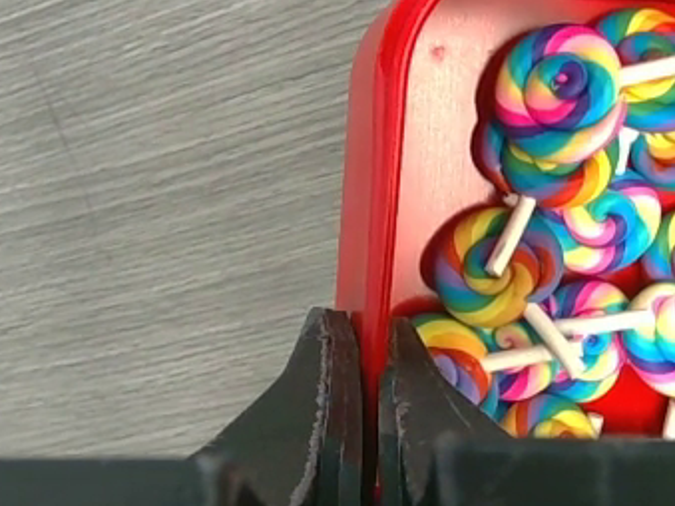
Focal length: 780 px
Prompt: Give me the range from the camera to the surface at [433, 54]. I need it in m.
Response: 0.157 m

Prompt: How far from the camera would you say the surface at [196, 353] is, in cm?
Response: 26.1 cm

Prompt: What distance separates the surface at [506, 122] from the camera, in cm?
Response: 15.4 cm

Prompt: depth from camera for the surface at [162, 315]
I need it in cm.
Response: 26.4 cm

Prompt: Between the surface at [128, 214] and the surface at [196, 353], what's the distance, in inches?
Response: 2.0 in

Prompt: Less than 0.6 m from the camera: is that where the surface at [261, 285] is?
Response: yes

